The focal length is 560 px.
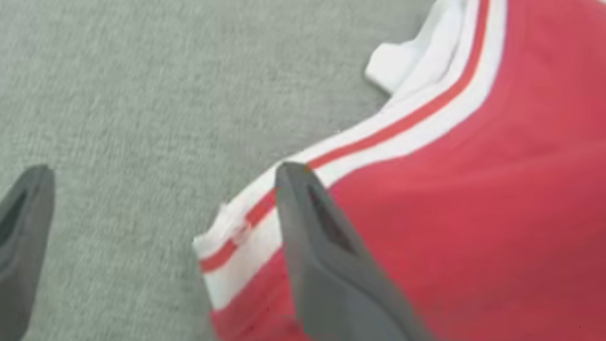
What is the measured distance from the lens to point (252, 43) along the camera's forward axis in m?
0.213

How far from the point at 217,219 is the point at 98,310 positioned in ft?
0.144

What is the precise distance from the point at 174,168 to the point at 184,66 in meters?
0.044

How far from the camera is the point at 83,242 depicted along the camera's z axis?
154 millimetres

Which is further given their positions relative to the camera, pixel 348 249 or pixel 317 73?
pixel 317 73

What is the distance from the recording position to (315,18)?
22.9 cm

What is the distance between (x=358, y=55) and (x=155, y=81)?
79 millimetres

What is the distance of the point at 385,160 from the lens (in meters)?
0.179

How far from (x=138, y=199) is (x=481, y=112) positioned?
11.4cm

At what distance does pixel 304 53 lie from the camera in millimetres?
215

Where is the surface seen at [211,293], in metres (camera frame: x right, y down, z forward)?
(-0.025, 0.034, 0.151)

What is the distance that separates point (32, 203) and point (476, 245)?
11.0cm

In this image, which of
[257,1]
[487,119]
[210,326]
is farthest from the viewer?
[257,1]

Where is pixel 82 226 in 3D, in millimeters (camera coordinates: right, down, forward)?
(-65, 17, 156)

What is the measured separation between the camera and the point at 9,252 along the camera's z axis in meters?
0.076

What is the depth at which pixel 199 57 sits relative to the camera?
202 mm

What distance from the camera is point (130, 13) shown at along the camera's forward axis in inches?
8.20

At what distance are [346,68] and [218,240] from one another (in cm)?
9.1

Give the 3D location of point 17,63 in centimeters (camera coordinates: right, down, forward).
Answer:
(-10.2, -4.0, 18.2)

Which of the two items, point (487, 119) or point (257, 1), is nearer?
point (487, 119)

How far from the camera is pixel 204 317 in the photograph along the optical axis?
154 mm

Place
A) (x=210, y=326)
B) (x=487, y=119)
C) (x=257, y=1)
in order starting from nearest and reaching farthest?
(x=210, y=326), (x=487, y=119), (x=257, y=1)

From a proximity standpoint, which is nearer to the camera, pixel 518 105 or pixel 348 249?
pixel 348 249
